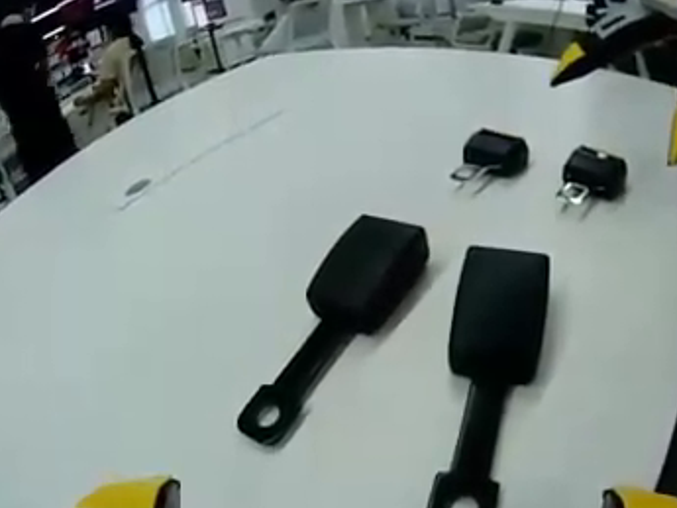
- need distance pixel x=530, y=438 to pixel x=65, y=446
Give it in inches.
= 11.4
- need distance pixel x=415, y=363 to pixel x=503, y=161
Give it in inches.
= 8.3
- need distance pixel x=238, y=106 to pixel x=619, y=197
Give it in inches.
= 23.7
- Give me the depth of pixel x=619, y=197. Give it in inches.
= 11.6
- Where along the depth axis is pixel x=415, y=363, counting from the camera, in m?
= 0.219
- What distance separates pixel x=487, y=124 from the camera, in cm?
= 43.4
